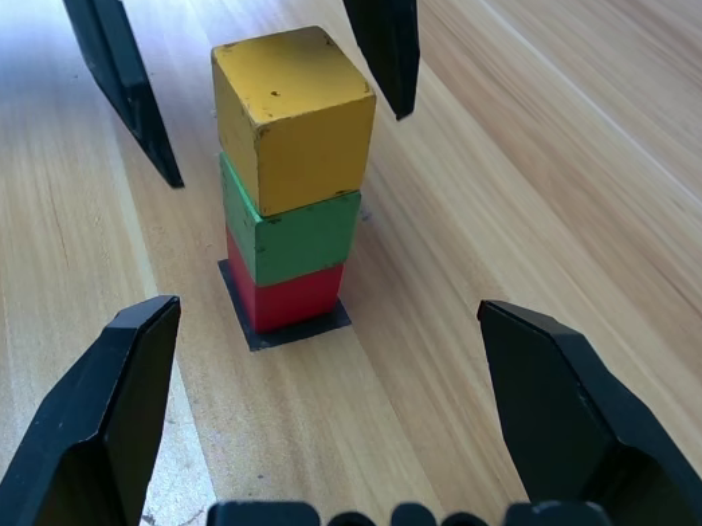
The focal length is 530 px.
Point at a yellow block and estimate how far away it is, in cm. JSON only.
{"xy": [294, 102], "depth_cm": 15.0}
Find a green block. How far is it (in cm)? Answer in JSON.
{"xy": [302, 240], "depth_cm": 19.3}
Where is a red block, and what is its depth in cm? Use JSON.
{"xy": [279, 305], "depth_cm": 22.7}
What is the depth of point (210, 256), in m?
0.265
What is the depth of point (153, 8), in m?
0.396
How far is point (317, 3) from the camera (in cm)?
41.0
